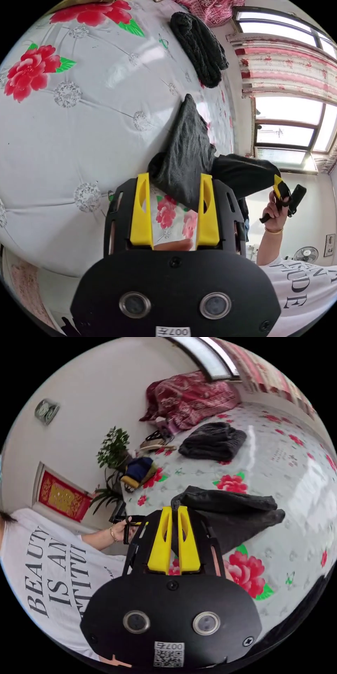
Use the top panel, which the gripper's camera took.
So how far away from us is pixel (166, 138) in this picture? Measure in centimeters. 25.3
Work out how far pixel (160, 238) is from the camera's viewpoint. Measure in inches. 9.1
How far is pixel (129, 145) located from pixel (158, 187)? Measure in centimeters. 10.0
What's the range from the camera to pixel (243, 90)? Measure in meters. 1.245
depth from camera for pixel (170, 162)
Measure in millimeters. 218
